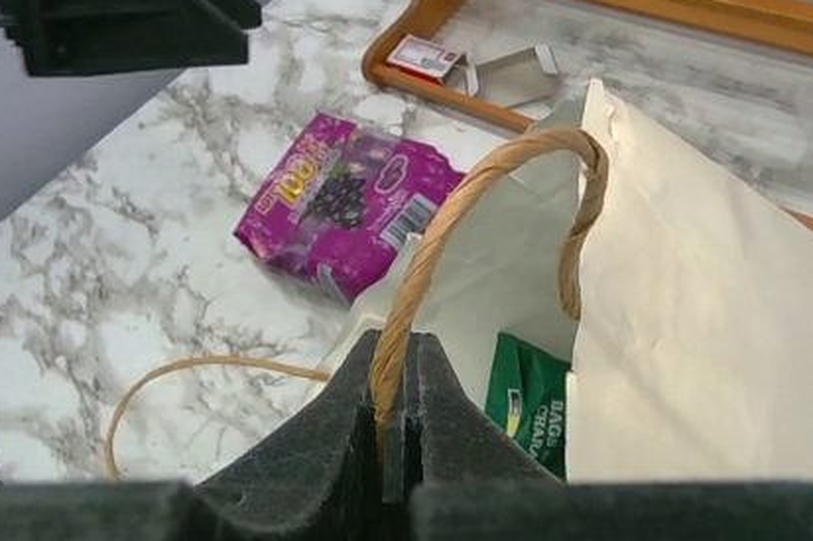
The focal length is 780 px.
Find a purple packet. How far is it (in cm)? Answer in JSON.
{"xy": [331, 219], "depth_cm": 59.4}
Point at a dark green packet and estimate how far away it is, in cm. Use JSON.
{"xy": [528, 376], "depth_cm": 36.8}
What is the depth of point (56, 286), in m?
0.723
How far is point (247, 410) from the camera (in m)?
0.581
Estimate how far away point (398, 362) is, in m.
0.122
